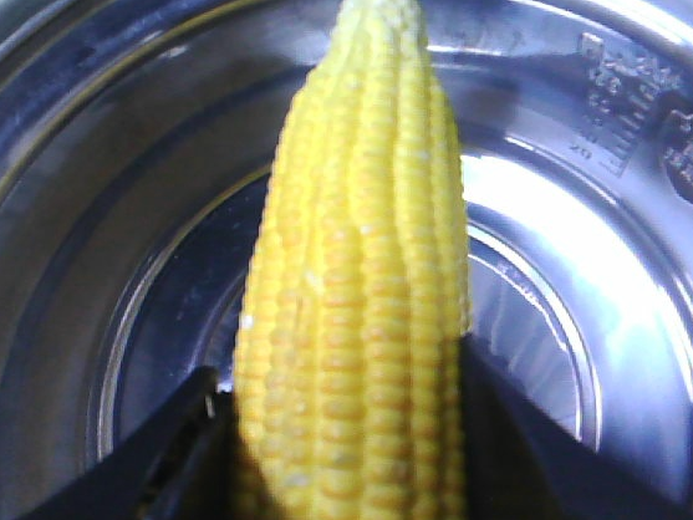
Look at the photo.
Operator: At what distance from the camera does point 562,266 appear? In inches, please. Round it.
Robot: 8 in
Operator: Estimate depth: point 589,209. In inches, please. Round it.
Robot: 8 in
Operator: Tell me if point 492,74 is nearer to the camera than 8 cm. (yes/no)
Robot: No
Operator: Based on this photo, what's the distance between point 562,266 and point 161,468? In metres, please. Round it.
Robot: 0.15 m
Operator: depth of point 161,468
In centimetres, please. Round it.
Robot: 8 cm
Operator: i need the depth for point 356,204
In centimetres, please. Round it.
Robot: 10 cm
